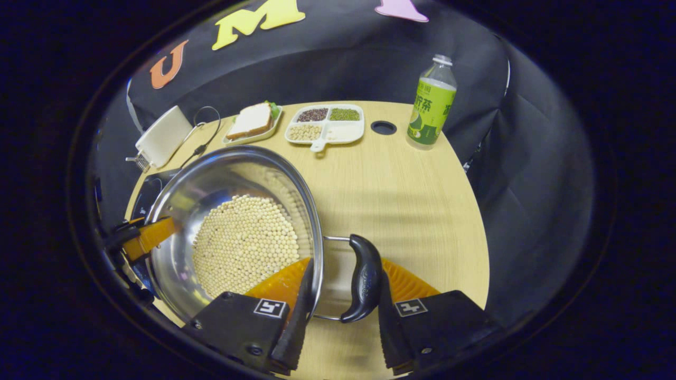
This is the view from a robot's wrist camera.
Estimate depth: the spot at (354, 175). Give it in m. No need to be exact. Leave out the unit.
0.27
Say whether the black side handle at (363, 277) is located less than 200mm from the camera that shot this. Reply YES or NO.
YES
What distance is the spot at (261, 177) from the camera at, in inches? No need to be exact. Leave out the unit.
8
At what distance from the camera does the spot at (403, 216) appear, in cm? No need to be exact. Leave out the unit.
22
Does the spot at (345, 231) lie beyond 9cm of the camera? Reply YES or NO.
YES
